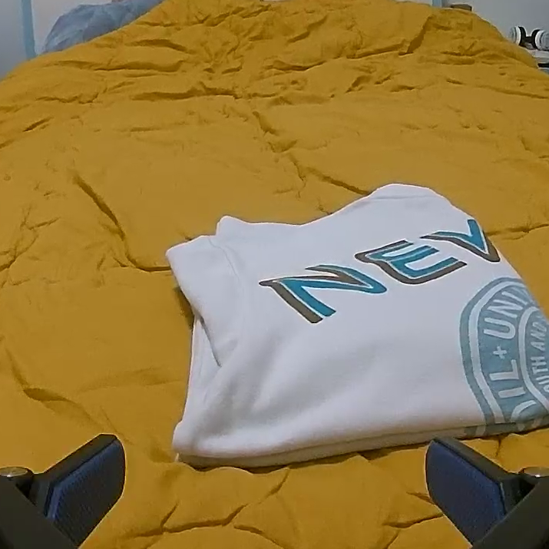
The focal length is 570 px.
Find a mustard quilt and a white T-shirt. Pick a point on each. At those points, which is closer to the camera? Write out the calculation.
Mustard quilt: pixel (41, 223), depth ≈ 63.1 cm
White T-shirt: pixel (347, 346), depth ≈ 34.0 cm
Comparison: 34.0 < 63.1
Closer to the camera: white T-shirt
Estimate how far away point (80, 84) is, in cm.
126.1
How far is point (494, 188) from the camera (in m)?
0.63
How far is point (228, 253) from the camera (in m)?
0.46
